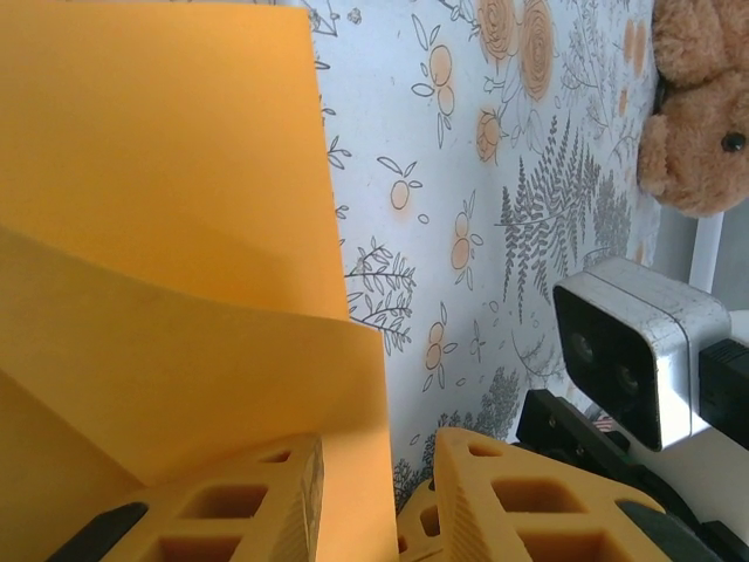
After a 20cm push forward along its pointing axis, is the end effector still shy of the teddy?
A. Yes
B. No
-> A. Yes
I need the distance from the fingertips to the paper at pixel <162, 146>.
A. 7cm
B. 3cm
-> A. 7cm
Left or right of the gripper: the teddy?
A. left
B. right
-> B. right
